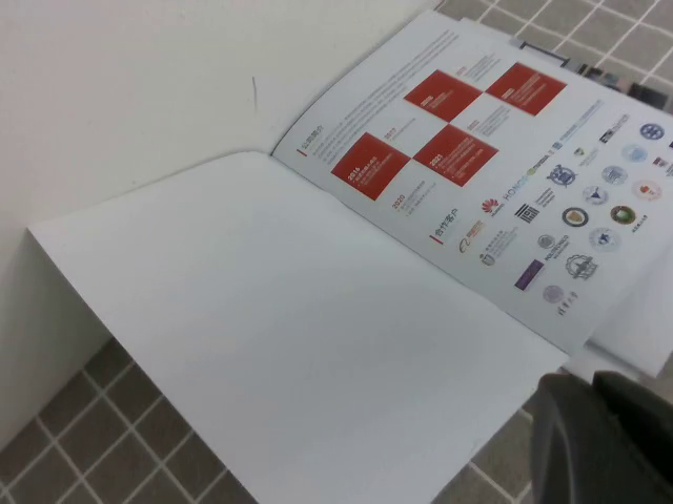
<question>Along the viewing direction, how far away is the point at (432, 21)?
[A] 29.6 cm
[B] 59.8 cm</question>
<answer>B</answer>
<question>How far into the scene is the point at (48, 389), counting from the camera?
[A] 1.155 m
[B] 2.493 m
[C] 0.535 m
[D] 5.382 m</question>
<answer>C</answer>
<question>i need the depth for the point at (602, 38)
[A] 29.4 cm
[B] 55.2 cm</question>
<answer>B</answer>
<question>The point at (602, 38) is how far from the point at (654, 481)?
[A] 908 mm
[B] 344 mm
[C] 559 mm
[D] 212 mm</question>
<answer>C</answer>
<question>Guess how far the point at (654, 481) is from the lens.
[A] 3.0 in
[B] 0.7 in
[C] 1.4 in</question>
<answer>A</answer>
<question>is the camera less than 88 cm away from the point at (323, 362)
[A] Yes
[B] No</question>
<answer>A</answer>
